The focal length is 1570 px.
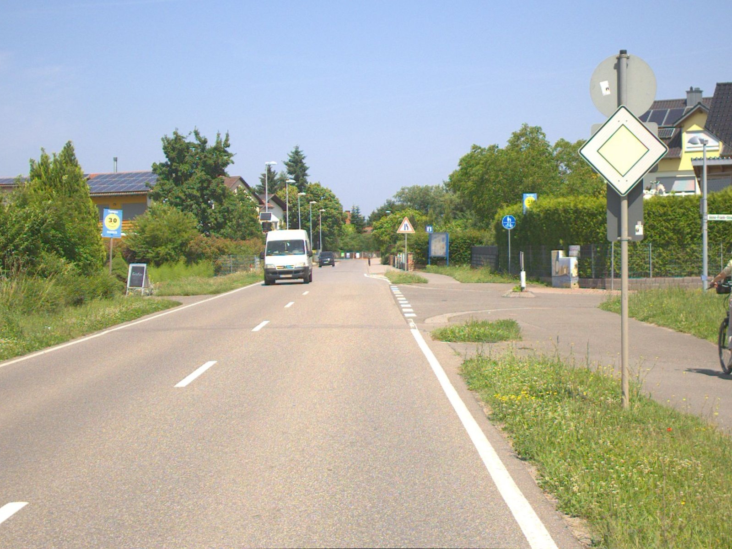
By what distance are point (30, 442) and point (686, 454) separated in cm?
520

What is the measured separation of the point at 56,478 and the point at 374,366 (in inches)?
403

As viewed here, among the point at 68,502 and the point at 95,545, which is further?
the point at 68,502

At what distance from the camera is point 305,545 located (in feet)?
26.6

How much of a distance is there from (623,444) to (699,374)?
973cm

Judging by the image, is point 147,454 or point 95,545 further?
point 147,454

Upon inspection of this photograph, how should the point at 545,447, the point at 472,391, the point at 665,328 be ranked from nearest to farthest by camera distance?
1. the point at 545,447
2. the point at 472,391
3. the point at 665,328

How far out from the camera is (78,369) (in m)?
20.7

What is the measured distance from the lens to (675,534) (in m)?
7.52

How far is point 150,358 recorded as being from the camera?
73.5ft

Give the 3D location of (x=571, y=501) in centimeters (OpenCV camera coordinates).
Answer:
(125, 137, 951)

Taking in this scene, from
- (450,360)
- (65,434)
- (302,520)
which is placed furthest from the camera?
(450,360)

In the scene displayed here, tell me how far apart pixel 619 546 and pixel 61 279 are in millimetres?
34135

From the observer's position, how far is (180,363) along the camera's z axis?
21.3 metres

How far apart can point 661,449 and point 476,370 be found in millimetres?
7557

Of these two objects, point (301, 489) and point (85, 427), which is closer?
point (301, 489)

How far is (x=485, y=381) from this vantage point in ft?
58.2

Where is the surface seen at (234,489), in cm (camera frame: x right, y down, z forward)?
(-85, 137, 1006)

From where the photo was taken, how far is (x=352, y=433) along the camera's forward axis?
13165 mm

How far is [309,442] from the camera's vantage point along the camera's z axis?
12.5 meters

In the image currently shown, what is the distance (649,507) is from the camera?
8838 millimetres

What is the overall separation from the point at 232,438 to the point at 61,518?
392 cm

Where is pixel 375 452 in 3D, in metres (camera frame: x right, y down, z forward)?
(0.08, 1.34, 11.84)
